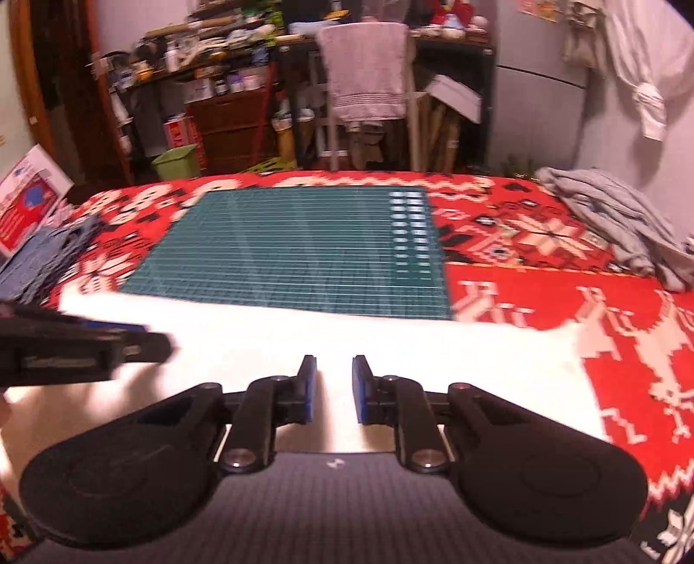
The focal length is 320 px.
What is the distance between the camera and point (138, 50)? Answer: approximately 53.8in
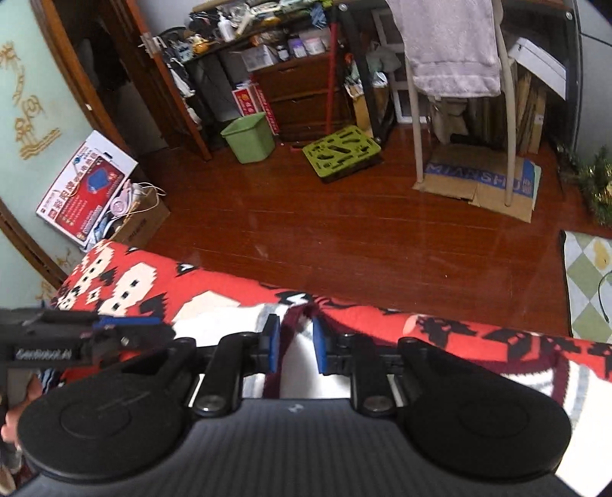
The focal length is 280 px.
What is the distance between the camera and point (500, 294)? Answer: approximately 24.0in
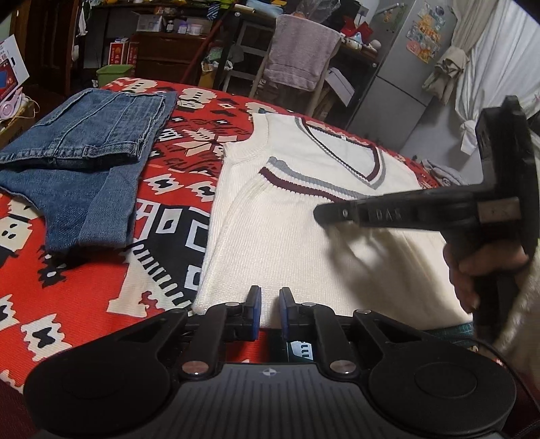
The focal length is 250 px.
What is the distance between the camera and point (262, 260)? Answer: approximately 7.4in
